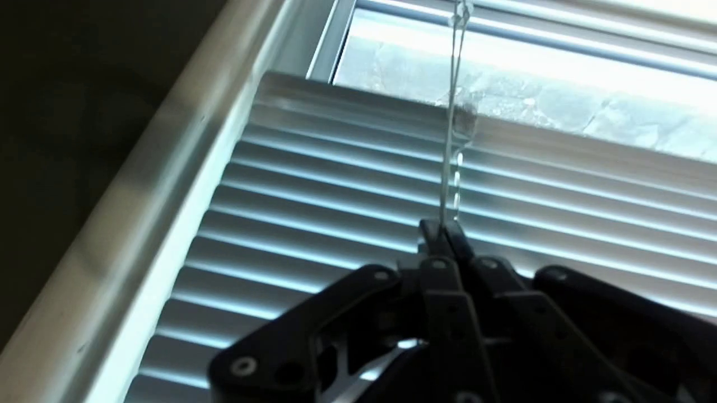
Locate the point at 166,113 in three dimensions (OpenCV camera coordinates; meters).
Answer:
(-0.143, -0.065, 0.301)

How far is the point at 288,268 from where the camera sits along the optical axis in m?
0.278

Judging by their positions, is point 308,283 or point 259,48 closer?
point 308,283

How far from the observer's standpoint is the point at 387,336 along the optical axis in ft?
0.405

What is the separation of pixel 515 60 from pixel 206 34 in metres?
0.395

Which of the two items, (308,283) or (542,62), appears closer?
(308,283)

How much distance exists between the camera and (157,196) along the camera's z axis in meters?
0.267

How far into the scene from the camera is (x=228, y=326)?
10.04 inches

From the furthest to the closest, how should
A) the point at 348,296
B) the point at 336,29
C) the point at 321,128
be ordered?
the point at 336,29, the point at 321,128, the point at 348,296

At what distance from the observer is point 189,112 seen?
0.303m

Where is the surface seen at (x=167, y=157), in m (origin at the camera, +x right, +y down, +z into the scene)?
(-0.133, -0.031, 0.282)

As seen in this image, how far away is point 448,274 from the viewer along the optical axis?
0.122m

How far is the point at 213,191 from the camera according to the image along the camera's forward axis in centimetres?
30.2

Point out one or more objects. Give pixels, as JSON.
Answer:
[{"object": "thin white cord", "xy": [446, 168]}]

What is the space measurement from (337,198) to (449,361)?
236 mm

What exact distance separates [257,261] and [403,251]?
3.95 inches

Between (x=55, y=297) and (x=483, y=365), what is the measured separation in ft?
0.796

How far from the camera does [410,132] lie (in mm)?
348
